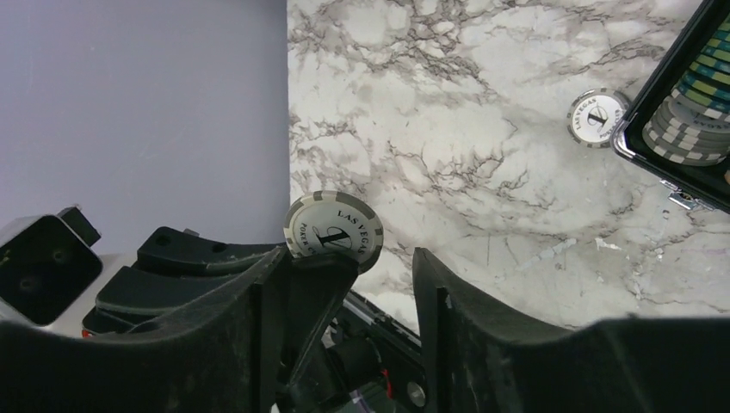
Farther one, the spot at (406, 150) or the spot at (40, 272)?
The spot at (406, 150)
Estimate the camera's range to the spot at (419, 349). Use m.
Roughly 0.455 meters
Estimate the distance that separates the spot at (646, 175) and the spot at (40, 272). Use m.
Roughly 0.349 meters
